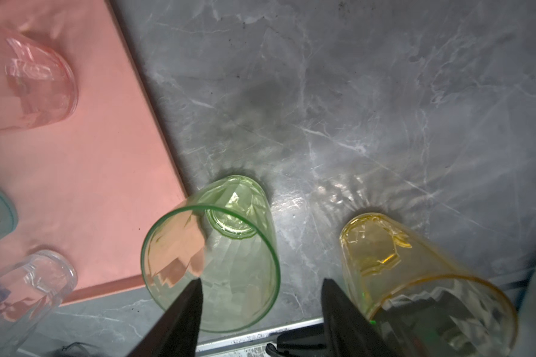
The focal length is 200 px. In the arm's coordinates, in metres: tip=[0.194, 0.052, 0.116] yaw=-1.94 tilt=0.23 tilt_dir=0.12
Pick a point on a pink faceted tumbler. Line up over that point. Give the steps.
Pink faceted tumbler: at (17, 87)
Where the gripper would land: (268, 201)
Error right in the picture ≈ -0.174 m
Error up in the picture ≈ 0.091 m
Picture right, in the arm's axes = (cos(yaw), sin(yaw)) = (cos(-1.94), sin(-1.94)) = (-0.361, -0.933)
Picture up, in the arm's axes = (-sin(yaw), cos(yaw)) = (0.933, -0.361)
Move = error right × picture right + error up × picture up = -0.174 × (-0.361, -0.933) + 0.091 × (0.933, -0.361) = (0.148, 0.129) m
Goal = tip + move = (0.194, 0.052) + (0.148, 0.129) = (0.342, 0.181) m
Length of the move = √(0.148² + 0.129²) = 0.196 m
Lined up before moving (within 0.02 m)? 0.196 ≥ 0.02, so no
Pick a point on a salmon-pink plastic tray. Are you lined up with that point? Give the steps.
Salmon-pink plastic tray: at (85, 173)
Where the gripper would land: (268, 201)
Error right in the picture ≈ -0.188 m
Error up in the picture ≈ 0.022 m
Picture right, in the arm's axes = (cos(yaw), sin(yaw)) = (cos(-1.94), sin(-1.94)) = (-0.361, -0.933)
Picture up, in the arm's axes = (-sin(yaw), cos(yaw)) = (0.933, -0.361)
Move = error right × picture right + error up × picture up = -0.188 × (-0.361, -0.933) + 0.022 × (0.933, -0.361) = (0.088, 0.167) m
Goal = tip + move = (0.194, 0.052) + (0.088, 0.167) = (0.282, 0.219) m
Length of the move = √(0.088² + 0.167²) = 0.189 m
Lined up (within 0.02 m)? 0.189 ≥ 0.02, so no
